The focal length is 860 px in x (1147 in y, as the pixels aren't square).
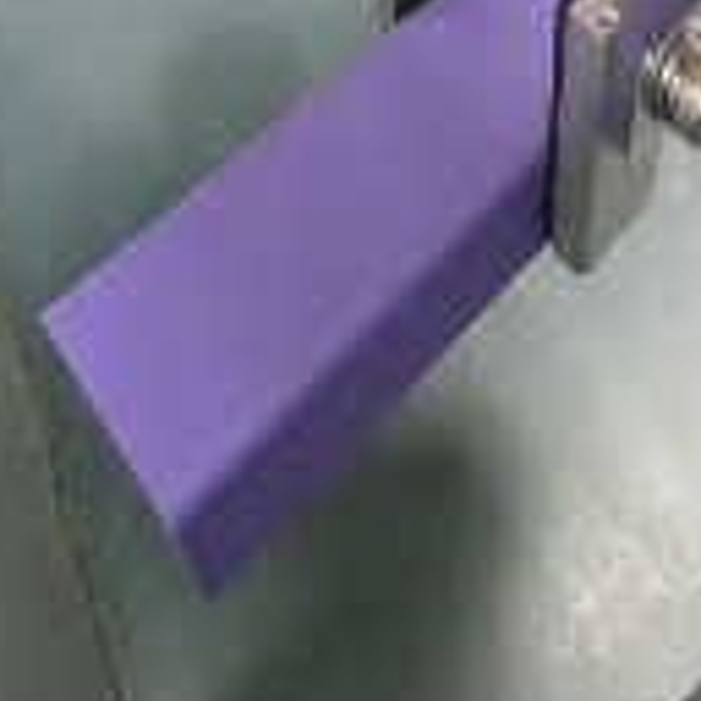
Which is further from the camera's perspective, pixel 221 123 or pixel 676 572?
pixel 221 123

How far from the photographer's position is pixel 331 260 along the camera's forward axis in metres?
0.13

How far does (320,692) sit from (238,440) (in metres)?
0.07

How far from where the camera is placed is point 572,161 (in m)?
0.14

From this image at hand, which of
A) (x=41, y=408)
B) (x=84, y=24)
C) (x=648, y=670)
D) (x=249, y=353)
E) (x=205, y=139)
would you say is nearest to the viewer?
(x=249, y=353)

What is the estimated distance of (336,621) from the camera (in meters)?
0.19

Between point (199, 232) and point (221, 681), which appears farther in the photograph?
point (221, 681)

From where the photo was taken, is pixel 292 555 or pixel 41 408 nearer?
pixel 292 555

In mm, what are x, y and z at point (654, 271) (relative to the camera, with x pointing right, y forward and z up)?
(83, 224, 16)

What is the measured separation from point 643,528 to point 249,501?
4.11 inches

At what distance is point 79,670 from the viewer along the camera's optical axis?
17.0cm

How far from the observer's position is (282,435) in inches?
4.90

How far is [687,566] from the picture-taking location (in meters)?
0.19

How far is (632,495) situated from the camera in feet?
0.64

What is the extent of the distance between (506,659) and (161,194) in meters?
0.13

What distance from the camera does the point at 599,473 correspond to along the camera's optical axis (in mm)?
198

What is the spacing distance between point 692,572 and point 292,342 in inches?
4.33

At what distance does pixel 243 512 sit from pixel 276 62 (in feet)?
0.53

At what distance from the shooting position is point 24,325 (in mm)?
227

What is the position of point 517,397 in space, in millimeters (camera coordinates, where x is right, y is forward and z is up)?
(41, 209, -9)

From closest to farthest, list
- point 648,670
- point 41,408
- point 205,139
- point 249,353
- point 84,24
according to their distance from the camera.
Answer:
point 249,353
point 648,670
point 41,408
point 205,139
point 84,24

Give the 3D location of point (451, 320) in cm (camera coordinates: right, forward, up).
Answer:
(1.7, 14.5, 0.4)

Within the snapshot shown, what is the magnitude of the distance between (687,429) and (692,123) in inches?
3.89
